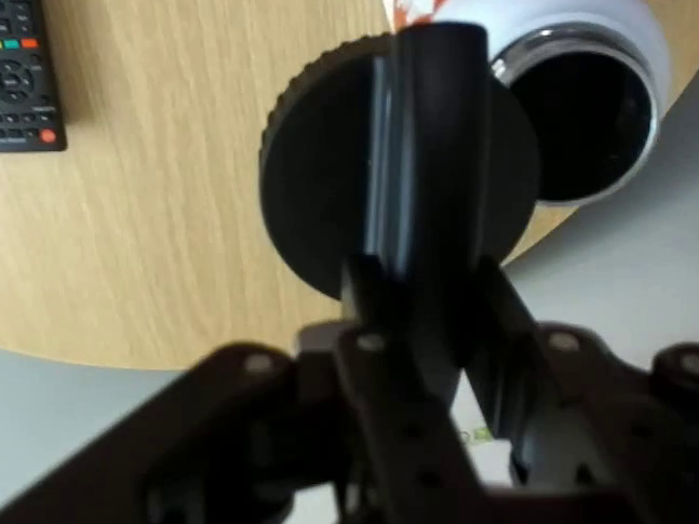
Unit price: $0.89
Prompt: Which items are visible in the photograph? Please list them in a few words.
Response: Remote control, round black object, open container, gripper, table

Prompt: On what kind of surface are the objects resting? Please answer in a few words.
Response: A light wood-grain tabletop

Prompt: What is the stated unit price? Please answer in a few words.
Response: $0.89

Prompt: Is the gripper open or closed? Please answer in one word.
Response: Closed

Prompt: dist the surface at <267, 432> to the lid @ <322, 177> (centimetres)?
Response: The distance of the surface at <267, 432> from the lid @ <322, 177> is about 8cm.

